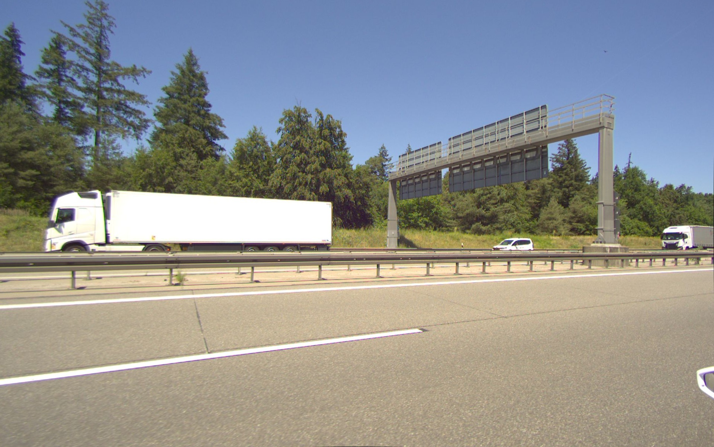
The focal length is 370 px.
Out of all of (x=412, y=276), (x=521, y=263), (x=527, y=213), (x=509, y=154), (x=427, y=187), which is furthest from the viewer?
(x=527, y=213)

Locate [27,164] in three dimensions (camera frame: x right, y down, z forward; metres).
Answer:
(-37.03, -6.61, 40.84)

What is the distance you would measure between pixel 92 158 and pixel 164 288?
47.4 metres

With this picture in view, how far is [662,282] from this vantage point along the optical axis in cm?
1141

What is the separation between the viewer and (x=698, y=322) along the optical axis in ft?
21.1

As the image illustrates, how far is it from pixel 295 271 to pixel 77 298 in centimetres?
625

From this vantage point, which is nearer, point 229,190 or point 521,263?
point 521,263

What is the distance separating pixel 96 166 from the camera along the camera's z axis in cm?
4636

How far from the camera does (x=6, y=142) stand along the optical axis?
38.0 metres

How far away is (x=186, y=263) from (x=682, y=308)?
1121cm

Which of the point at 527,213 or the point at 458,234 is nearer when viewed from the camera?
the point at 458,234

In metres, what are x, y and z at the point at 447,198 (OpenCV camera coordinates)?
(17.10, -5.20, 71.16)

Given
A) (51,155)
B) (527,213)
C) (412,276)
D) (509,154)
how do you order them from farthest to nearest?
(527,213) > (51,155) > (509,154) > (412,276)

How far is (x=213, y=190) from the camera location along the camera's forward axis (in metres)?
46.4

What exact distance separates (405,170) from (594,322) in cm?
2978

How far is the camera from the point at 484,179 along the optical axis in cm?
2795

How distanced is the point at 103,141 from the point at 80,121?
208 inches

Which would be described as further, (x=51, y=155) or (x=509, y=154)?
(x=51, y=155)

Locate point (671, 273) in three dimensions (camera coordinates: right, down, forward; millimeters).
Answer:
(12342, 1783, 14520)

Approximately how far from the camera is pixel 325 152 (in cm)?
5276

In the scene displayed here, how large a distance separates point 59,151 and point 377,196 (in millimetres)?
46917

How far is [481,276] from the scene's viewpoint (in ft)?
38.9

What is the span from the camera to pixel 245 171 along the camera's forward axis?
50916 millimetres
